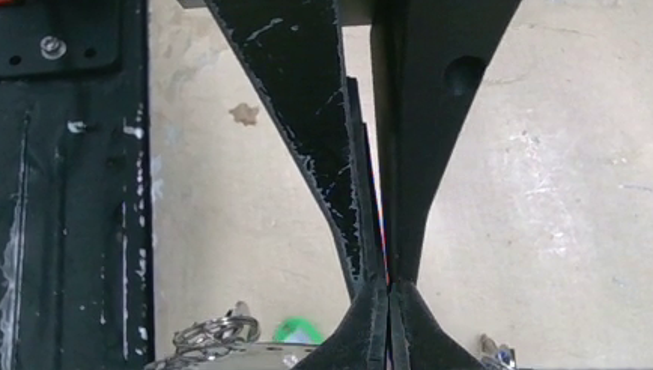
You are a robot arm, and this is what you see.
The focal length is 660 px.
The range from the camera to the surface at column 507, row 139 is 364 mm.
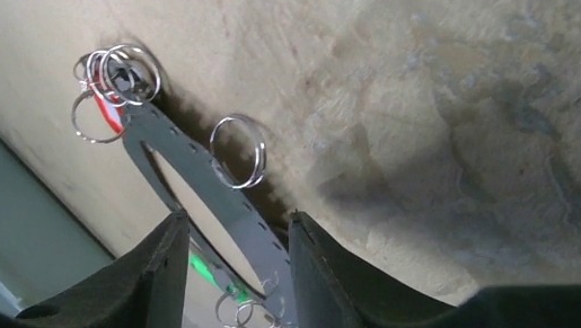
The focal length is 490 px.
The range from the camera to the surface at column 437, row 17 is 85 mm.
